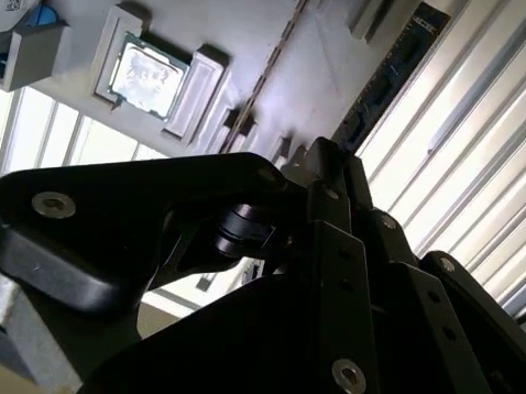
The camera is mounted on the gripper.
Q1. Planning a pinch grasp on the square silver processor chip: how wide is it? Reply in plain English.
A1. To fit around the square silver processor chip, the fingers should spread 3.6 cm.

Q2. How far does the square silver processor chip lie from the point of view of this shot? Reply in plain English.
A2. The square silver processor chip sits 23.8 cm from the camera.

